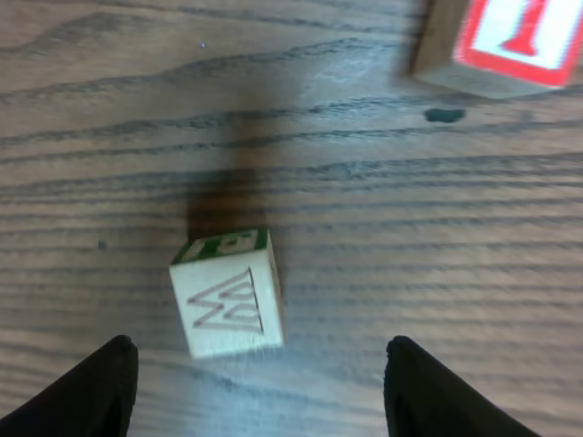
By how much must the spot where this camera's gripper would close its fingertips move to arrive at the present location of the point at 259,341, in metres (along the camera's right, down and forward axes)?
(0.000, 0.003, 0.023)

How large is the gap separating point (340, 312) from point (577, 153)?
97 mm

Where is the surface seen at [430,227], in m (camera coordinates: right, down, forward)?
(0.048, 0.003, 0.144)

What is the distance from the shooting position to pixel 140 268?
14.1cm

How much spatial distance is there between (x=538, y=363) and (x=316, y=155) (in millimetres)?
116

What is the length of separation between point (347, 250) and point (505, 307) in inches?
2.47

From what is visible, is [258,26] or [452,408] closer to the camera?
[452,408]

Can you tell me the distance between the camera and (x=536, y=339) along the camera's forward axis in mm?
155

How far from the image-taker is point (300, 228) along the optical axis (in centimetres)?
14.1

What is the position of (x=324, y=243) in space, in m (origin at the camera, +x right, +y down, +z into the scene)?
(0.012, 0.009, 0.143)

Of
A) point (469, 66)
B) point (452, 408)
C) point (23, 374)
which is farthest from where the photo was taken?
point (23, 374)

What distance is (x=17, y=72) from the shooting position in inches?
4.92

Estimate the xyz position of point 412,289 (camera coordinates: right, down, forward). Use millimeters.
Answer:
(44, 26, 148)

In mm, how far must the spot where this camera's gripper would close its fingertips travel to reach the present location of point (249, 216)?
57

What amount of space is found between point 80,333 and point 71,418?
0.10 metres

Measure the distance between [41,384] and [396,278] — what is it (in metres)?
0.14

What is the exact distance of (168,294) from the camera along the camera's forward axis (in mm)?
144

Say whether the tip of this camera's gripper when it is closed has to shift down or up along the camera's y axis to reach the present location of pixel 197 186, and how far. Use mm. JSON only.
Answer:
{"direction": "up", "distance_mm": 45}

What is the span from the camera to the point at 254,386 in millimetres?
154

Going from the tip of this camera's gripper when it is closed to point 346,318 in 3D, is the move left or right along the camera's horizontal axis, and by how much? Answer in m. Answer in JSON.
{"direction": "right", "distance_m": 0.030}

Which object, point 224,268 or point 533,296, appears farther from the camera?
point 533,296

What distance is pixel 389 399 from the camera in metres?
0.10

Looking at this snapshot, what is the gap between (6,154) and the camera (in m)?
0.13

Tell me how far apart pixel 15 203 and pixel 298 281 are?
0.11m

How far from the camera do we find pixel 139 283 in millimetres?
142

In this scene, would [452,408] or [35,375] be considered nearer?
[452,408]

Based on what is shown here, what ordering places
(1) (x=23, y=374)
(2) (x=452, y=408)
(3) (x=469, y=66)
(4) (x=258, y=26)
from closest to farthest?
(2) (x=452, y=408)
(3) (x=469, y=66)
(4) (x=258, y=26)
(1) (x=23, y=374)
